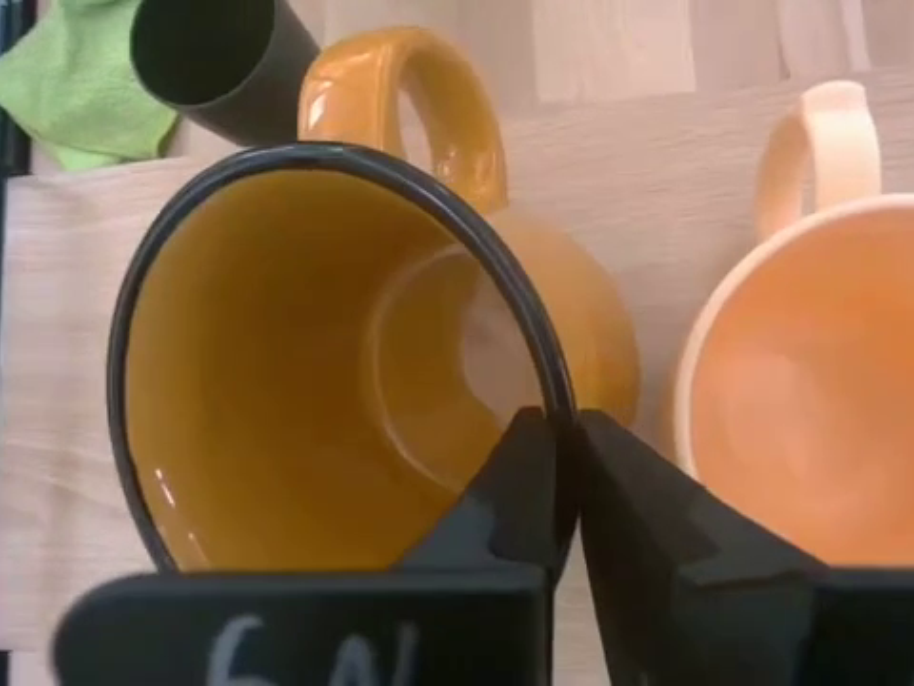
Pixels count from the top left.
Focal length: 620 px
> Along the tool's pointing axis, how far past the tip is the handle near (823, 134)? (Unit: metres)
0.043
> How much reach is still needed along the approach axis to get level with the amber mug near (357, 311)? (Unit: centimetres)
5.5
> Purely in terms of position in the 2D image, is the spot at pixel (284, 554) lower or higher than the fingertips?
lower
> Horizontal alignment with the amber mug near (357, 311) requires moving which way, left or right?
left
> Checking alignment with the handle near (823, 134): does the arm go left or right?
right
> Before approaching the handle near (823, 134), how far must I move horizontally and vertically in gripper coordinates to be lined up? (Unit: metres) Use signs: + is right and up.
(0.060, 0.051)
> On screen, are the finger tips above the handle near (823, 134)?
no
